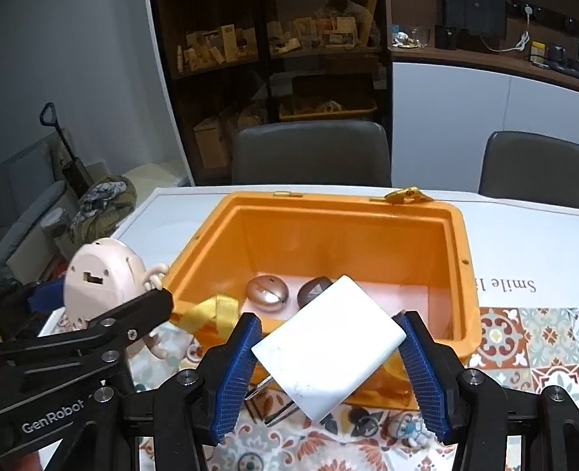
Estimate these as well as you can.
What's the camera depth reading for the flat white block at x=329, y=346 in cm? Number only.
9.8

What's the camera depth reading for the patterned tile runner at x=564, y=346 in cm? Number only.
26.1

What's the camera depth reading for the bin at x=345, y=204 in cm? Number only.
34.6

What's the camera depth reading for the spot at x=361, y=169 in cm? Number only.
66.1

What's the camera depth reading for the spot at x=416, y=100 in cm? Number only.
80.3

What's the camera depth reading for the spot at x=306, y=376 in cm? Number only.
9.3

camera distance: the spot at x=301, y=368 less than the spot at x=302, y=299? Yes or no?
yes

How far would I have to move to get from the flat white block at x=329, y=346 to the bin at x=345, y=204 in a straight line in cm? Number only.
26.4

